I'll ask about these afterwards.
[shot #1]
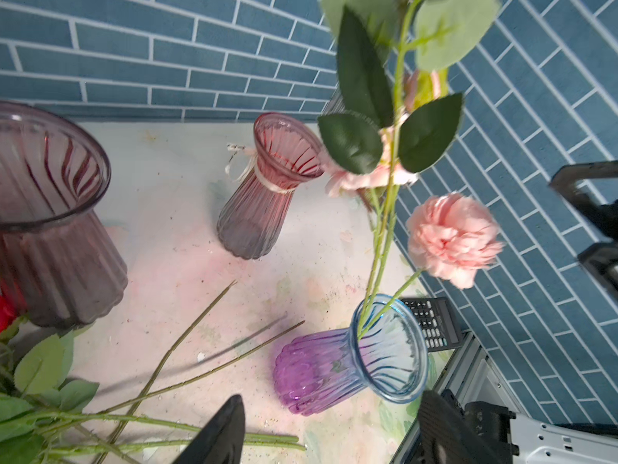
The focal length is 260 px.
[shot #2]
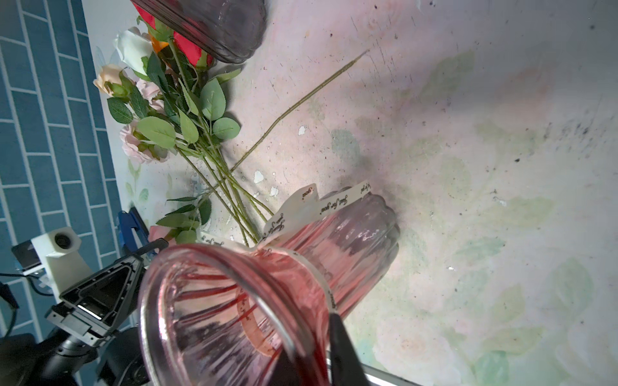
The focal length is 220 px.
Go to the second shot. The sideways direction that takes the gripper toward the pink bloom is left.
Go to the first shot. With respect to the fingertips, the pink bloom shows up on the right side of the frame.
